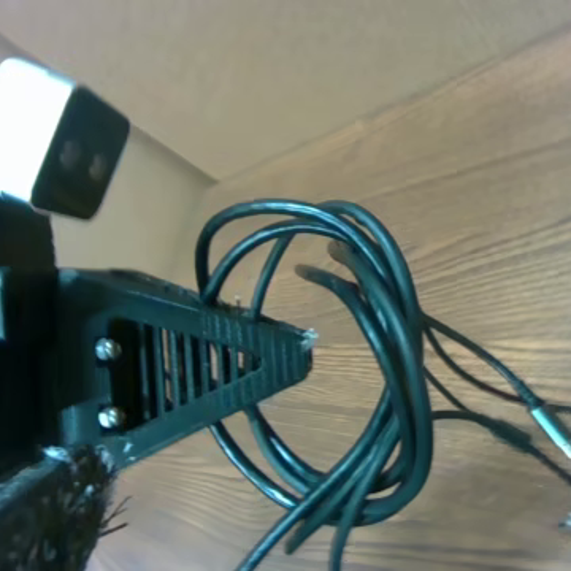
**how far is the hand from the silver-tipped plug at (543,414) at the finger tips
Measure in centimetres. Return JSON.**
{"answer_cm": 34.9}

